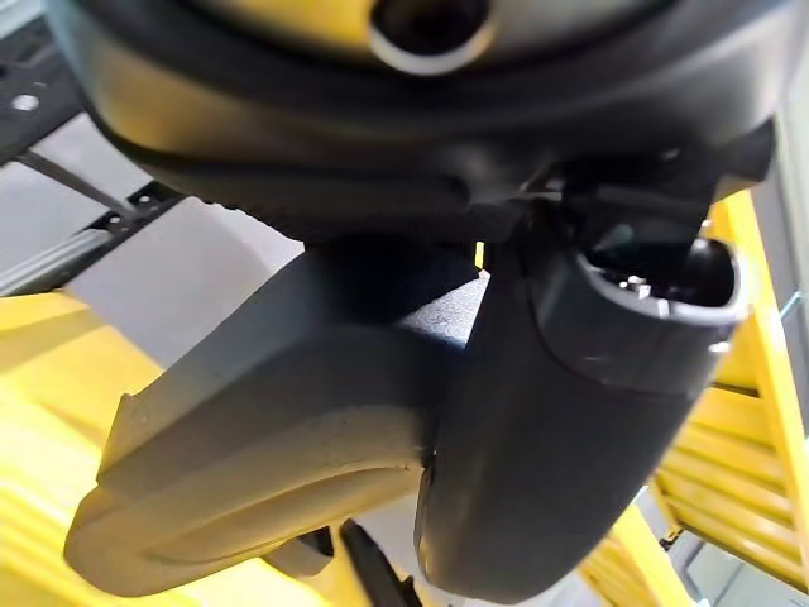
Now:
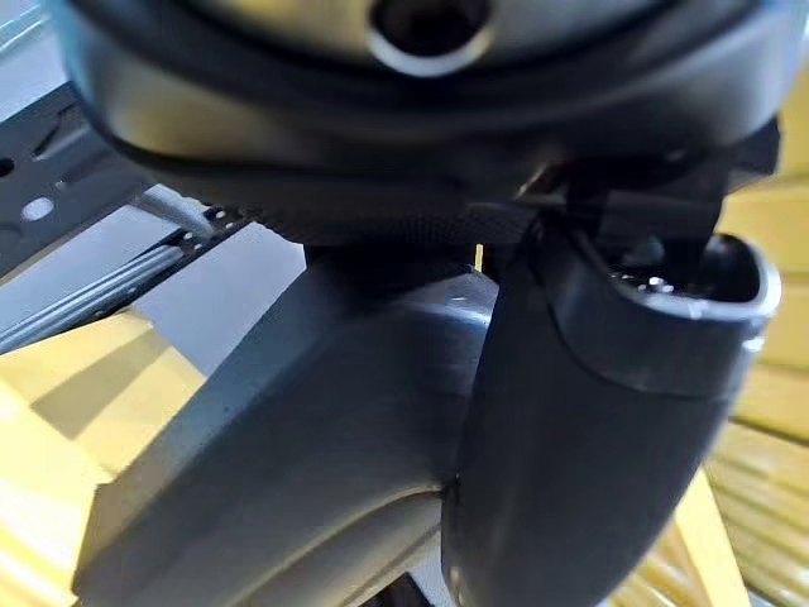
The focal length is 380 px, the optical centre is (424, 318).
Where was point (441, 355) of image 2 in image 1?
moved
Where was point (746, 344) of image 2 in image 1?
on the gripper
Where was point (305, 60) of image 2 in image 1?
on the gripper
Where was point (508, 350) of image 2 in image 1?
on the gripper
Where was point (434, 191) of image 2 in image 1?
on the gripper
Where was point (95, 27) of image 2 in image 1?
on the gripper
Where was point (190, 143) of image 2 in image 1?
on the gripper
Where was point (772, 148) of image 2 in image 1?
on the gripper
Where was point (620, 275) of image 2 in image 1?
on the gripper
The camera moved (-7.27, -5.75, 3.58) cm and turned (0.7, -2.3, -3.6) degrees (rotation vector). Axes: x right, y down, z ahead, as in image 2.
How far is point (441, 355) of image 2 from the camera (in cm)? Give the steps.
Same point in image 1: it moved, so can't triangulate
Estimated depth ≈ 9.0 cm
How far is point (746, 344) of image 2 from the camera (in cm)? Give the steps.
Same point in image 1: it moves with the camera, so can't triangulate
Estimated depth ≈ 6.4 cm
